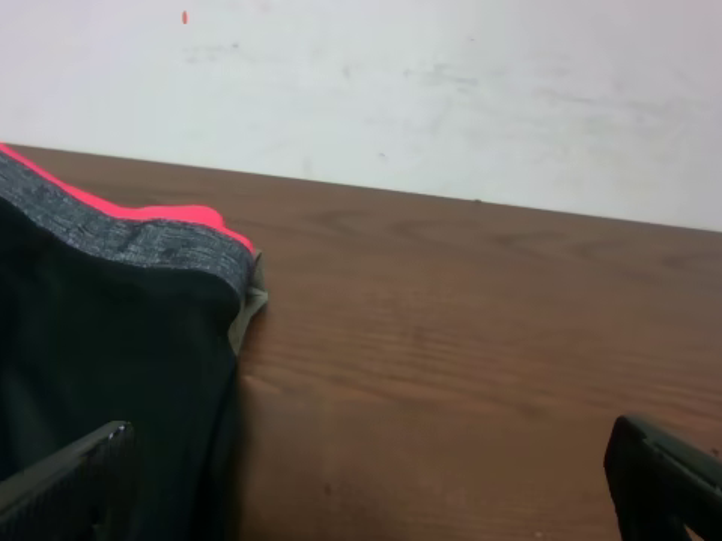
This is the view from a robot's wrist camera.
- Determine whether the black garment at column 30, row 346 is within 11 cm of the end-effector fingertips.
- No
